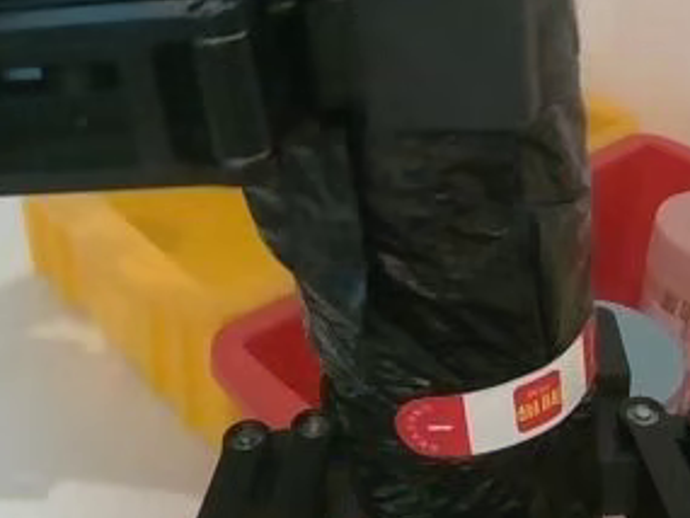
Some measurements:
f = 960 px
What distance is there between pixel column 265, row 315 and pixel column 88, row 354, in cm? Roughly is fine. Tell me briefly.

approx 11 cm

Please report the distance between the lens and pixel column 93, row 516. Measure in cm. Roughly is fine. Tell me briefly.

Around 33 cm.

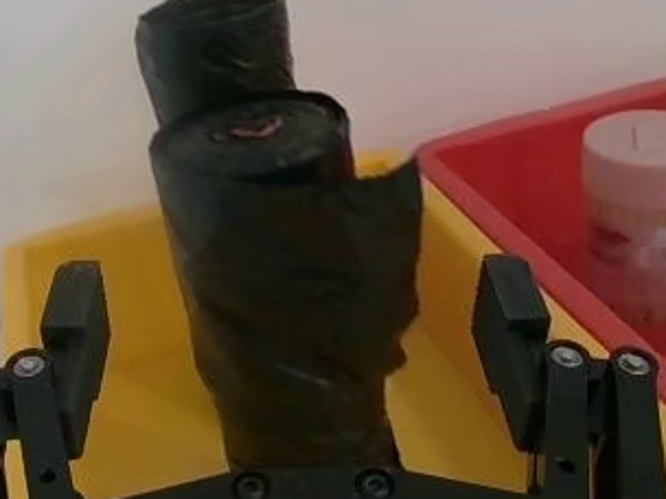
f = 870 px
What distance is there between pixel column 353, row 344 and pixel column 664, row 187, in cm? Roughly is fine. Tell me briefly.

approx 18 cm

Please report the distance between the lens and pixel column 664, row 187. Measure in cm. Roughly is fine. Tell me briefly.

Around 34 cm.

